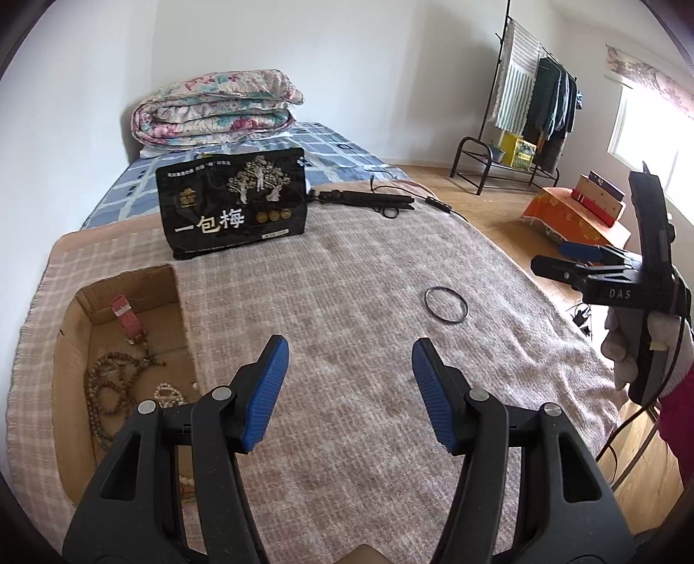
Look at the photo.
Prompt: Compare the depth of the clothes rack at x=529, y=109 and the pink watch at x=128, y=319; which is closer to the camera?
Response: pink watch

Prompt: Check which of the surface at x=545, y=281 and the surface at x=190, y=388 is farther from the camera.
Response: surface at x=545, y=281

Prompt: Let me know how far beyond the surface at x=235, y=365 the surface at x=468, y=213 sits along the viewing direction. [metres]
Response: 1.198

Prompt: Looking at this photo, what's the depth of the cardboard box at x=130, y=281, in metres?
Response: 0.247

